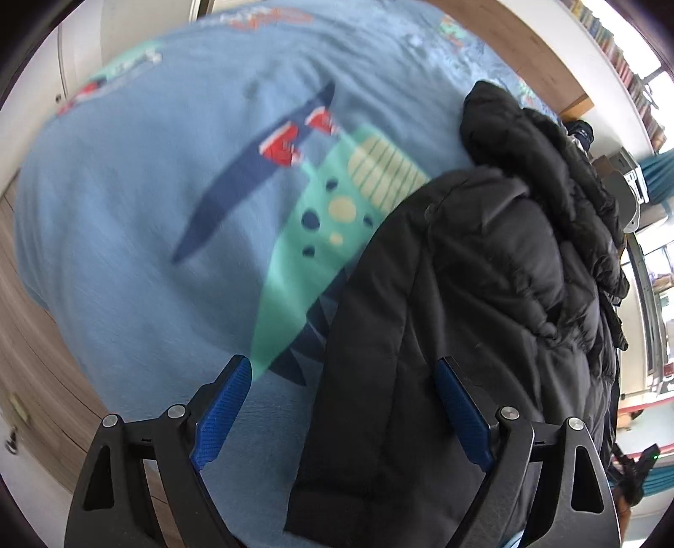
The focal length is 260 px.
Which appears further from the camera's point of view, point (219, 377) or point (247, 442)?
point (247, 442)

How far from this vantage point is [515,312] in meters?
0.145

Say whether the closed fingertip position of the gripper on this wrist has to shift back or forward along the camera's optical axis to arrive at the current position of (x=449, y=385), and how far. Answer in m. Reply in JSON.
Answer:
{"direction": "back", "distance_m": 0.030}

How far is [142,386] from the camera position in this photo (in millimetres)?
98

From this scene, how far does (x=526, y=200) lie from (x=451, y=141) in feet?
0.382

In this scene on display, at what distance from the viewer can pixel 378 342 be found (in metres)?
0.130

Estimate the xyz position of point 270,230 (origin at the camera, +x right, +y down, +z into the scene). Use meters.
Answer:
(-0.043, -0.032, 0.149)

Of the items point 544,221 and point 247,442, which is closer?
point 247,442

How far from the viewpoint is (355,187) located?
185mm

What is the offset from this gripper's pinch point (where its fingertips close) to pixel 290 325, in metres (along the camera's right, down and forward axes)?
(-0.028, -0.012, 0.006)

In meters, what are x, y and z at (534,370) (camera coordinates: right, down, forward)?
(0.131, 0.059, 0.132)

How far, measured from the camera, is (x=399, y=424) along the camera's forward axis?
105 millimetres

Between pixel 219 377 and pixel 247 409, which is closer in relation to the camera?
pixel 219 377

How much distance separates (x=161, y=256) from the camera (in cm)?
11.9

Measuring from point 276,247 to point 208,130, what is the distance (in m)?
0.115

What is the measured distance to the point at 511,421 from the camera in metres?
0.063

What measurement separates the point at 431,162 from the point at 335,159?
103 mm

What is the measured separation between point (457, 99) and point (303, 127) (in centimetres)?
32.4

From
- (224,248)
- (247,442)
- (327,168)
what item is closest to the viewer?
(247,442)

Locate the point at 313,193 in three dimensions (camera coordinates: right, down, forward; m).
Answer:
(-0.020, -0.063, 0.171)

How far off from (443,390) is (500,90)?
1.453 feet

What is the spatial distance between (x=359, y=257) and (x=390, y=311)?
44 millimetres

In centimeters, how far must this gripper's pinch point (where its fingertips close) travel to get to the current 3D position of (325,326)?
2.0

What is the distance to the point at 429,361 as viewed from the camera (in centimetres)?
12.8

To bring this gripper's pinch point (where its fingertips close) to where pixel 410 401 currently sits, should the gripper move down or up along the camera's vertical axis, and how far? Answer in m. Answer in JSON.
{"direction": "down", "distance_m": 0.022}

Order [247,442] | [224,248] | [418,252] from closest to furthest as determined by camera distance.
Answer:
[247,442] → [224,248] → [418,252]

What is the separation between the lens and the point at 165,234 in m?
0.122
